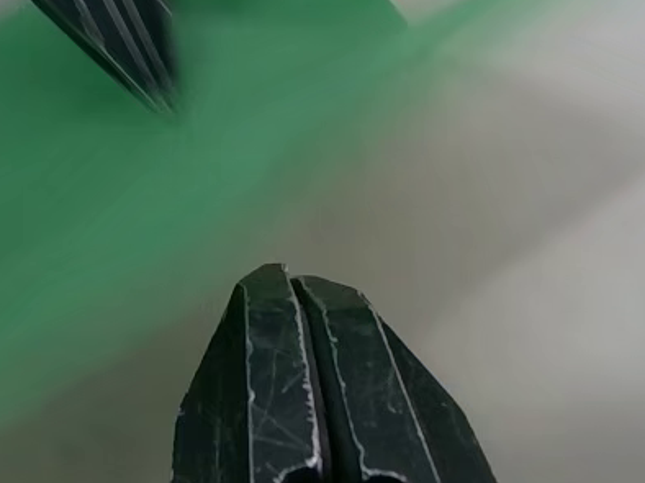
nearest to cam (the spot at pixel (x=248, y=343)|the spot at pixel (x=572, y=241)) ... The spot at pixel (x=248, y=343)
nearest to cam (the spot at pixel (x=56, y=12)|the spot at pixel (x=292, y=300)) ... The spot at pixel (x=292, y=300)
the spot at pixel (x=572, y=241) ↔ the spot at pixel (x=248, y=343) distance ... 0.079 m
